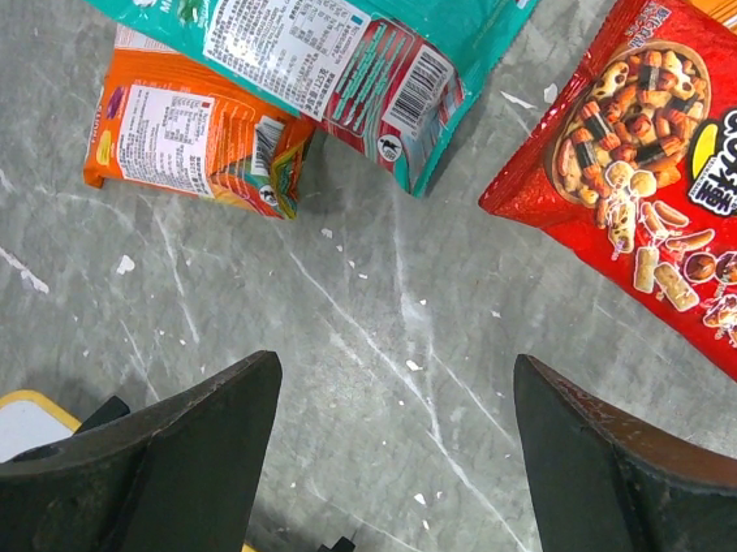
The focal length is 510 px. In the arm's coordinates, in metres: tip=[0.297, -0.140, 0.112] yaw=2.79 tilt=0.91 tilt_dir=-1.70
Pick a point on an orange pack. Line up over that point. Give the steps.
Orange pack: pixel (197, 139)
Spot straight below the gripper: (480, 348)
Offset right in the image ≈ -0.126 m
Offset up in the image ≈ 0.097 m
Image right, in the arm's axes = (cos(yaw), sin(yaw)) = (cos(2.79), sin(2.79)) = (-0.939, 0.344)
Image up, in the arm's axes = (-sin(yaw), cos(yaw)) = (-0.344, -0.939)
Move = offset right * image right + offset up * image up = -0.126 * (-0.939, 0.344) + 0.097 * (-0.344, -0.939) = (0.085, -0.134) m
Target = tip + move = (0.297, -0.140) + (0.085, -0.134) = (0.382, -0.274) m
Length of the move = sqrt(0.085^2 + (-0.134)^2) = 0.159 m
Lined up before moving (within 0.02 m)? 0.159 >= 0.02, so no
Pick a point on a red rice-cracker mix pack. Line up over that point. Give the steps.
Red rice-cracker mix pack: pixel (677, 173)
Spot straight below the gripper: (480, 348)
Offset right in the image ≈ 0.081 m
Offset up in the image ≈ 0.069 m
Image right, in the arm's axes = (cos(yaw), sin(yaw)) = (cos(2.79), sin(2.79)) = (-0.939, 0.344)
Image up, in the arm's axes = (-sin(yaw), cos(yaw)) = (-0.344, -0.939)
Move = offset right * image right + offset up * image up = 0.081 * (-0.939, 0.344) + 0.069 * (-0.344, -0.939) = (-0.100, -0.037) m
Target = tip + move = (0.297, -0.140) + (-0.100, -0.037) = (0.197, -0.177) m
Length of the move = sqrt((-0.100)^2 + (-0.037)^2) = 0.107 m
Lined up before moving (within 0.02 m)? 0.107 >= 0.02, so no
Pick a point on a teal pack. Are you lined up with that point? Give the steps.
Teal pack: pixel (340, 57)
Spot straight below the gripper: (480, 348)
Offset right in the image ≈ -0.052 m
Offset up in the image ≈ 0.125 m
Image right, in the arm's axes = (cos(yaw), sin(yaw)) = (cos(2.79), sin(2.79)) = (-0.939, 0.344)
Image up, in the arm's axes = (-sin(yaw), cos(yaw)) = (-0.344, -0.939)
Move = offset right * image right + offset up * image up = -0.052 * (-0.939, 0.344) + 0.125 * (-0.344, -0.939) = (0.006, -0.135) m
Target = tip + move = (0.297, -0.140) + (0.006, -0.135) = (0.303, -0.275) m
Length of the move = sqrt(0.006^2 + (-0.135)^2) = 0.135 m
Lined up (within 0.02 m)? 0.135 >= 0.02, so no
